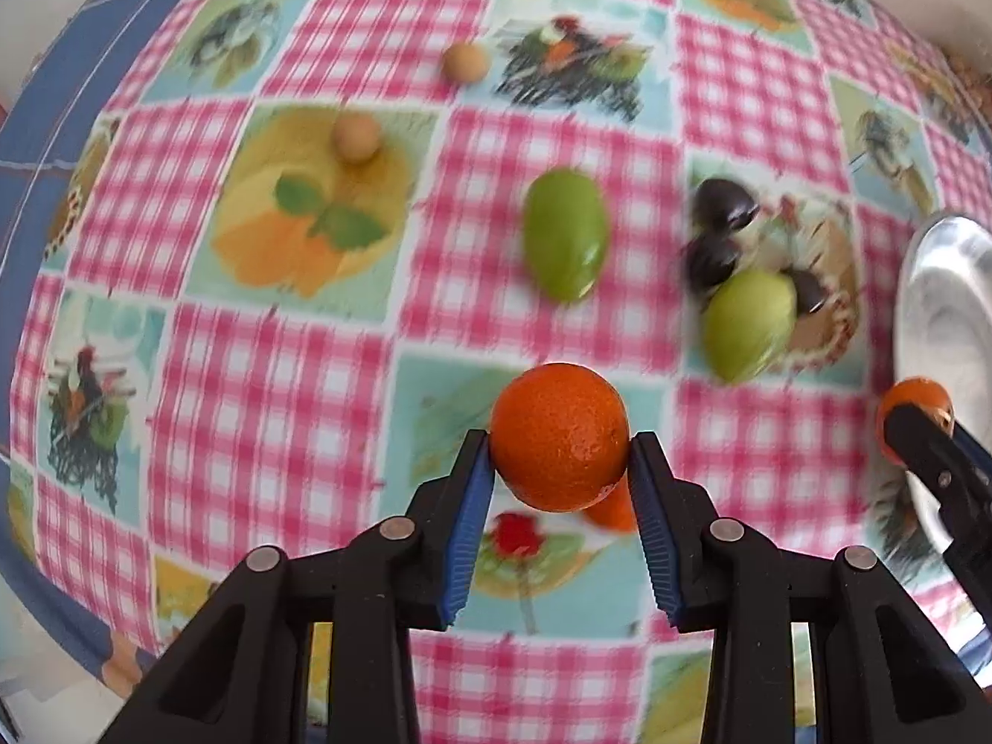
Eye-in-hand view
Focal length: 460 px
Is the width of the green fruit @ [566, 223] shorter than 7 centimeters? Return a boolean. -> true
Could you work out how the small round brown fruit @ [466, 62] must move to reach the green fruit @ [566, 223], in terms of the camera's left/right, up/down and forward/back? -> 5.0 centimeters to the right, 9.4 centimeters down and 2.9 centimeters back
I need the small round brown fruit @ [466, 62] at the steel bowl @ [942, 313]. Do I move it left or right in the picture? -> right
Which way does the small round brown fruit @ [466, 62] have to go in the picture to reach the steel bowl @ [942, 313]? Up or down? -> down
